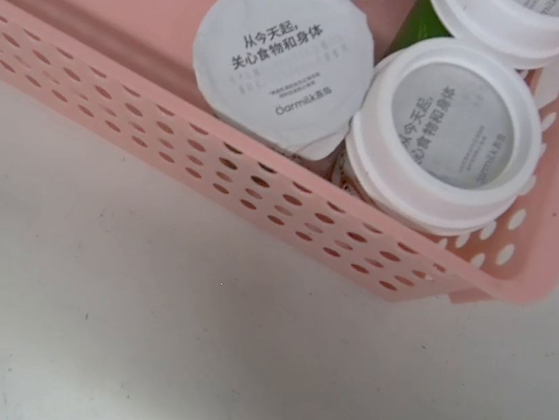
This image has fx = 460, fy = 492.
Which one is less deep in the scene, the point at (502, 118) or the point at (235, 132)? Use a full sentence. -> Comparing the point at (502, 118) with the point at (235, 132), the nearer to the camera is the point at (235, 132).
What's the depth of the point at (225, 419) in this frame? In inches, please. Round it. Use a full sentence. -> In camera coordinates, the point at (225, 419) has a depth of 8 in.
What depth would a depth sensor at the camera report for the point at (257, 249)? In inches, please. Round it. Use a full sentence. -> The point at (257, 249) lies at roughly 9 in from the camera.
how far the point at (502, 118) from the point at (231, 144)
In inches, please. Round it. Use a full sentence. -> The vector from the point at (502, 118) to the point at (231, 144) has a length of 4 in.
